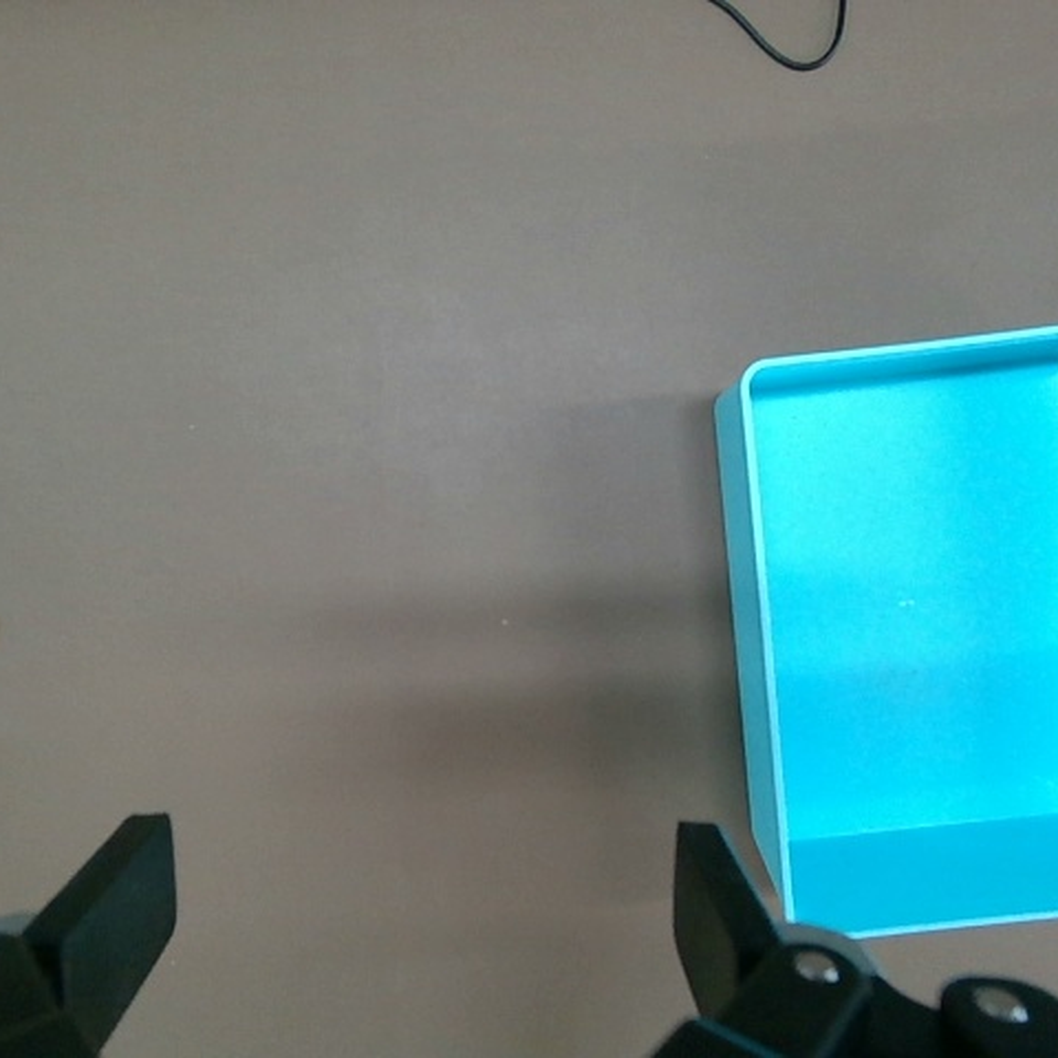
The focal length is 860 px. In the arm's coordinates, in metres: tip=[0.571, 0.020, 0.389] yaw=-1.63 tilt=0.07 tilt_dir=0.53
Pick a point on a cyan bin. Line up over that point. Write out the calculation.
Cyan bin: pixel (759, 728)
Where the gripper would land: (489, 589)
Offset right in the image ~ 0.157 m
Offset up in the image ~ -0.075 m
Image right, in the arm's axes = (cos(yaw), sin(yaw)) = (cos(-1.63), sin(-1.63)) = (-0.059, -0.998)
Image up, in the arm's axes = (-sin(yaw), cos(yaw)) = (0.998, -0.059)
Move = offset right * image right + offset up * image up = 0.157 * (-0.059, -0.998) + (-0.075) * (0.998, -0.059) = (-0.084, -0.152) m
Goal = tip + move = (0.571, 0.020) + (-0.084, -0.152) = (0.487, -0.132) m
Length of the move = sqrt((-0.084)**2 + (-0.152)**2) = 0.174 m
Lined up before the move (within 0.02 m)? 0.174 >= 0.02, so no
